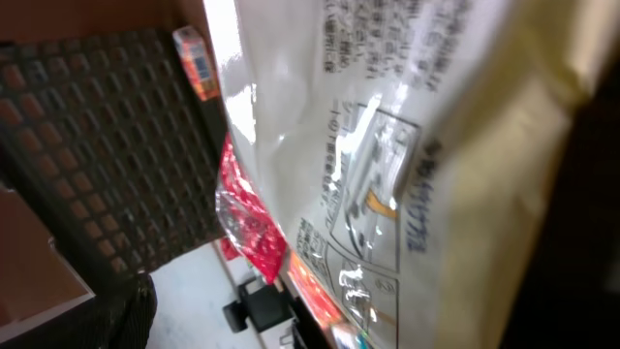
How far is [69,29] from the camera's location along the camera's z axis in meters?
0.65

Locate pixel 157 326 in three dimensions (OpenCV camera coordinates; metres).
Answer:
(-1.241, 1.262, 2.585)

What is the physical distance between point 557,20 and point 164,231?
1.760 feet

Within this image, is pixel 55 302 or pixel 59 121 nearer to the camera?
pixel 59 121

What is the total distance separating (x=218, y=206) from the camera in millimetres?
258

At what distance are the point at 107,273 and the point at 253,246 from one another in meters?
0.35

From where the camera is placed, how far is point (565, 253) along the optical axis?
5.9 cm

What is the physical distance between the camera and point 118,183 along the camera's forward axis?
444 mm

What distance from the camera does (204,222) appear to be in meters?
0.53

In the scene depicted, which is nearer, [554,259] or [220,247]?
[554,259]

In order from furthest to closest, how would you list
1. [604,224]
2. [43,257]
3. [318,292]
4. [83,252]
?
[43,257] → [83,252] → [318,292] → [604,224]

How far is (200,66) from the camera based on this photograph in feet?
1.18

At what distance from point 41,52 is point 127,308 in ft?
1.42

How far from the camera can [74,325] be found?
63mm

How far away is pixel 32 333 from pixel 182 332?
3.09 m

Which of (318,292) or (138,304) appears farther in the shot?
(318,292)

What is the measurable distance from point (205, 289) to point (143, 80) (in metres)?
2.56

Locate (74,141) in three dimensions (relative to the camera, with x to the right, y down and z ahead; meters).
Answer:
(-0.300, -0.043, 0.401)

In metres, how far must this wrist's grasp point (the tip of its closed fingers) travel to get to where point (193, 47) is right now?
0.33

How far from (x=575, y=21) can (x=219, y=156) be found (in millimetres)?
495

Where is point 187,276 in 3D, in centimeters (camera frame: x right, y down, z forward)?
(-98.4, 84.6, 257.7)

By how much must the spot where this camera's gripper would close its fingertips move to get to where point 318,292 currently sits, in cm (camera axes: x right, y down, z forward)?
(0.6, 2.9, 7.6)

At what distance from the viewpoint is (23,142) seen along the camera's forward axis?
37.5cm

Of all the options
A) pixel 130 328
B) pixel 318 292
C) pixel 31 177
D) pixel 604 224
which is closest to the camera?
pixel 604 224

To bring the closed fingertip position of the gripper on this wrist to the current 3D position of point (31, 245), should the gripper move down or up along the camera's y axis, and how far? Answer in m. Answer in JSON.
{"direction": "down", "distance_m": 0.127}

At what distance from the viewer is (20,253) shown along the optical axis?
0.70m

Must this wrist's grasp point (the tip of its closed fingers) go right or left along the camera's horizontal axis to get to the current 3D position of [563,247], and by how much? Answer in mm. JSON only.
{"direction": "right", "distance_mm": 49}
